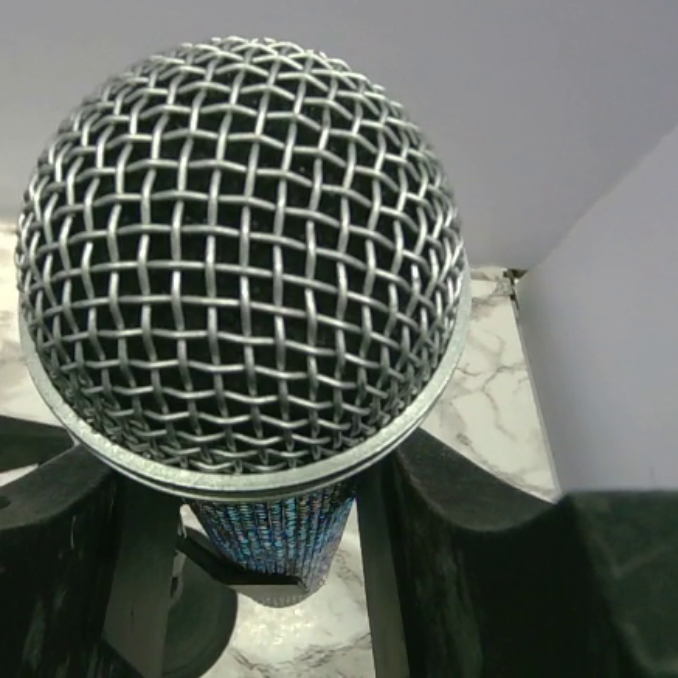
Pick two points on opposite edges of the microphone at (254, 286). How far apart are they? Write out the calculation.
Actual span ≈ 6.0 cm
Edges: (65, 119), (414, 427)
Span in the image = √((414 − 65)² + (427 − 119)²) = 465 px
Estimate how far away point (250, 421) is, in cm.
7.0
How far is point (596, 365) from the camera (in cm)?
57.4
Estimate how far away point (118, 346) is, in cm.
7.0
